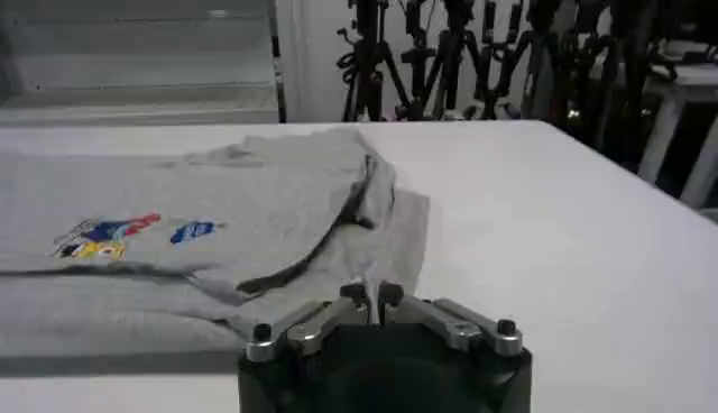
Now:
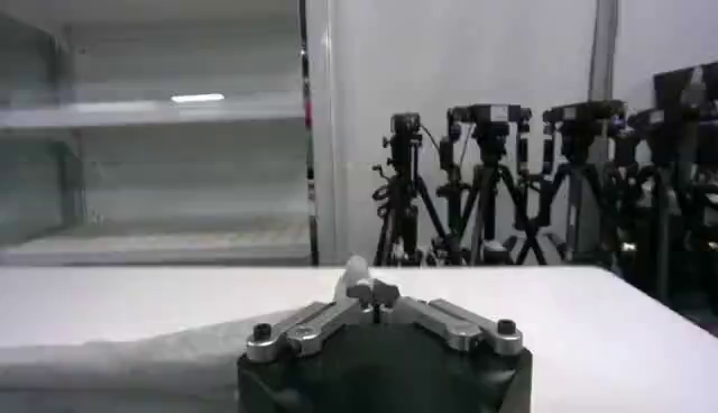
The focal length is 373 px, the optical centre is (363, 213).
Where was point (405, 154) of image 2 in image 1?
[371, 15]
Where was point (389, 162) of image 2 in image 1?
[354, 25]
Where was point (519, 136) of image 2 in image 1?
[488, 0]
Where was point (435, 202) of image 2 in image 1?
[400, 68]
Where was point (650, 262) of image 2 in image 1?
[590, 131]
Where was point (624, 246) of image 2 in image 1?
[570, 113]
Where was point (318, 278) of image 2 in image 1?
[291, 132]
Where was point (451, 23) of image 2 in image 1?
out of view
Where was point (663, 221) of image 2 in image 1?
[608, 92]
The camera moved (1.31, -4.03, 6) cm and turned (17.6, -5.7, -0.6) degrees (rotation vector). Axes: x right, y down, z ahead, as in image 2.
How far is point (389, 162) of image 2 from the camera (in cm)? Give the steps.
Match in image 1: (354, 25)
Lens distortion: small
With the camera's turn undone = (354, 25) rotated by (-17.6, 5.7, 0.6) degrees = (392, 153)
Parallax in y = 153 - 162 = -9 px, too small to triangulate
Estimated depth ≈ 110.9 cm
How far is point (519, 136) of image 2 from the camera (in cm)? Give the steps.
Match in image 1: (488, 0)
Lens distortion: small
With the camera's turn undone = (488, 0) rotated by (-17.6, 5.7, 0.6) degrees = (515, 129)
Parallax in y = 129 - 136 = -7 px, too small to triangulate
Estimated depth ≈ 119.2 cm
